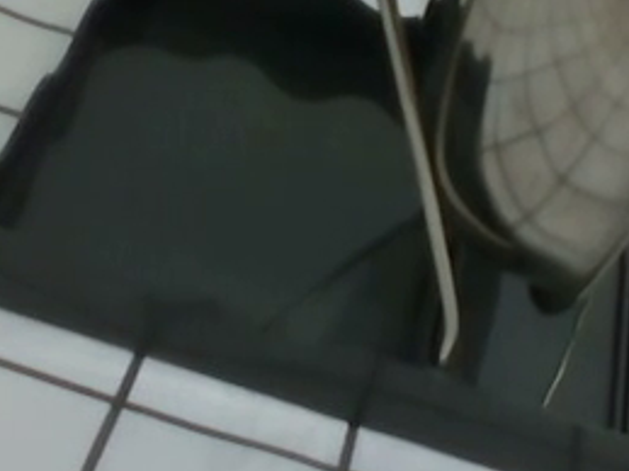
camera to the rack seen at (275, 202) distance pls
In inches, please. 14
Hey, which is nearer the camera, the point at (93, 377) or the point at (360, 183)? point at (93, 377)
Which lies at the greater depth: the point at (241, 3) or the point at (149, 389)? point at (241, 3)
What distance is the point at (129, 399) from the camera at? In inches, please. 12
